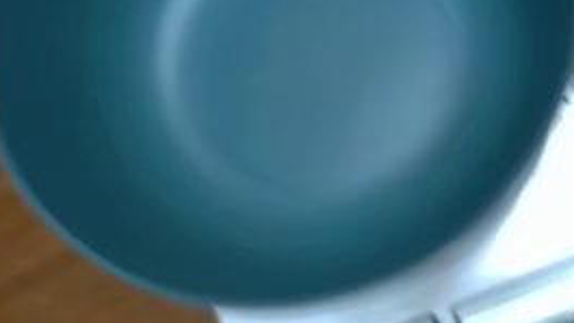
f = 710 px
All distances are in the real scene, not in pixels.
Going straight from the spot at 297,285 to the spot at 237,66 covers 8.6 cm.
Looking through the camera, the spot at 18,252 is about 30.8 cm away.
Comparing the spot at 237,66 with the spot at 297,285, the nearer to the camera is the spot at 297,285.
Along the camera's viewing axis, the spot at 395,92 is 24.3 cm out.
The range from the camera to the spot at 416,5 is 24.4 cm.
The spot at 317,194 lies at a distance from the spot at 18,252 of about 13.5 cm.
Along the camera's viewing axis, the spot at 141,146 is 24.1 cm out.
